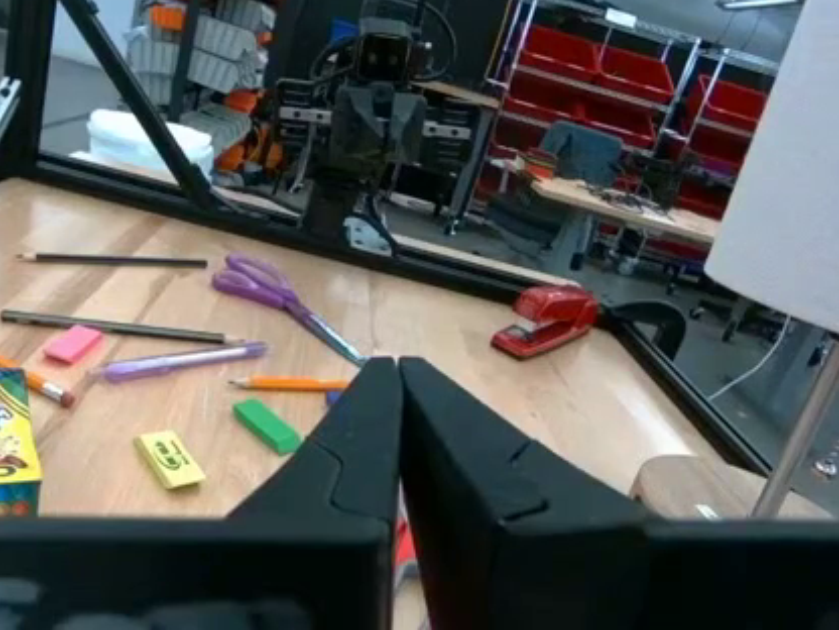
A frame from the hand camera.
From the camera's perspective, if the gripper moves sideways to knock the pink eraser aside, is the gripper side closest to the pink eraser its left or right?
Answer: Left.
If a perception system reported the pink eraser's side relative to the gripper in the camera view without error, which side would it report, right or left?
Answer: Left.
